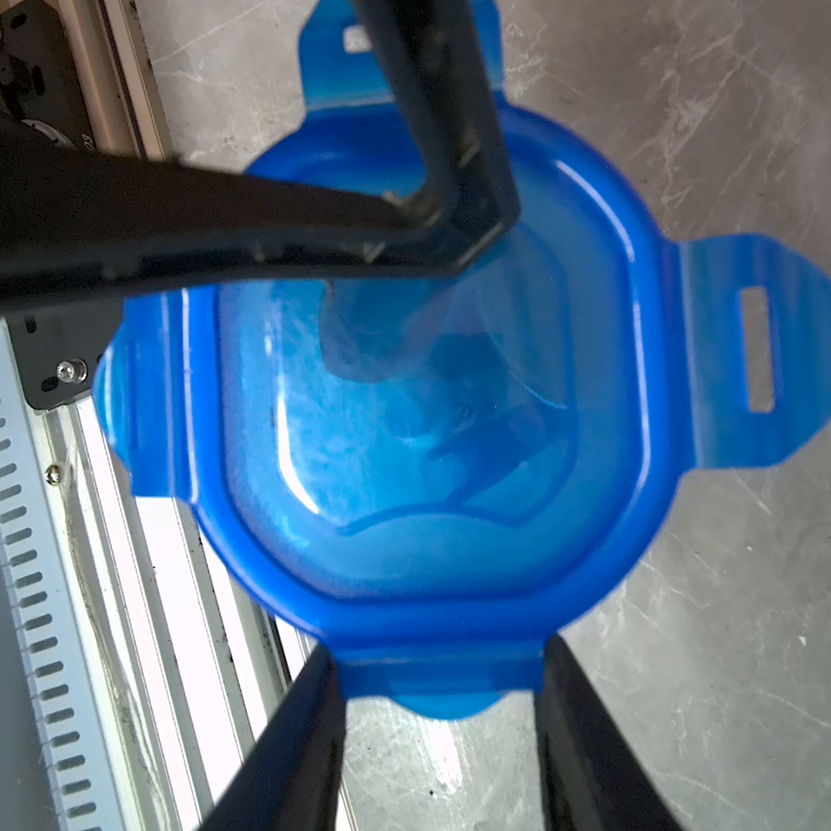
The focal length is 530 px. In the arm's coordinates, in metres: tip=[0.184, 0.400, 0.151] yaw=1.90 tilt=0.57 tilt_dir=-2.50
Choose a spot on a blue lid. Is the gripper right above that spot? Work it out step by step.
Blue lid: at (427, 449)
Going straight down, the gripper lands at: (443, 662)
Offset right in the image ≈ 0.001 m
Offset up in the image ≈ 0.037 m
Image right, in the arm's axes = (cos(yaw), sin(yaw)) = (cos(1.90), sin(1.90)) = (-0.323, 0.946)
Image up, in the arm's axes = (-sin(yaw), cos(yaw)) = (-0.946, -0.323)
Move = offset right × image right + offset up × image up = 0.001 × (-0.323, 0.946) + 0.037 × (-0.946, -0.323) = (-0.035, -0.011) m
Target = tip + move = (0.184, 0.400) + (-0.035, -0.011) = (0.149, 0.389) m
Distance to move = √((-0.035)² + (-0.011)²) = 0.037 m
Lined up (within 0.02 m)? 0.037 ≥ 0.02, so no
